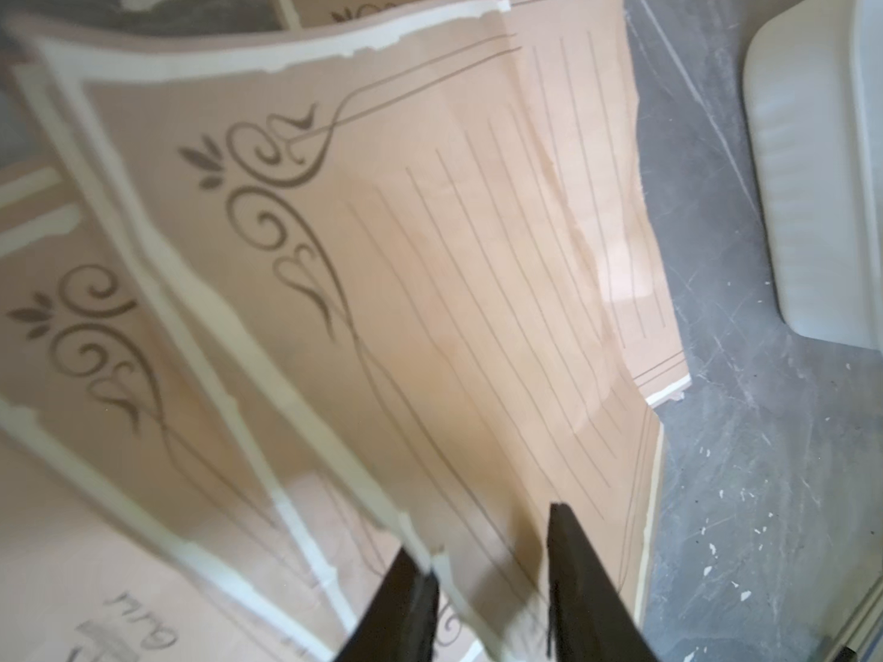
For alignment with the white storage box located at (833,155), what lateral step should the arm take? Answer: right by 8.0 inches
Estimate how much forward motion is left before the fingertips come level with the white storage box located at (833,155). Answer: approximately 7.3 inches
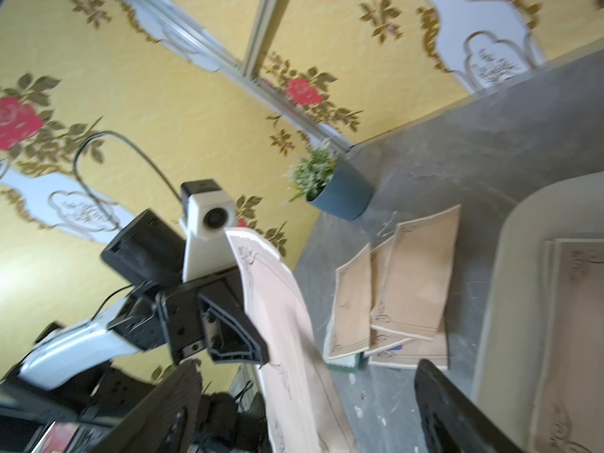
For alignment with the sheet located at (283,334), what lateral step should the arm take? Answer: left by 0.4 inches
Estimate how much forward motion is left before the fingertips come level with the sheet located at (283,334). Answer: approximately 2.0 inches
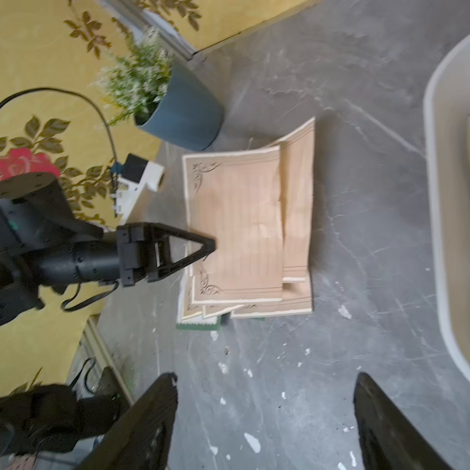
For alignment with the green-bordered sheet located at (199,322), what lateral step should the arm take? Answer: left by 3.6 inches
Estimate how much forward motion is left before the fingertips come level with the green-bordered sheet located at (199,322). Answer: approximately 9.7 inches
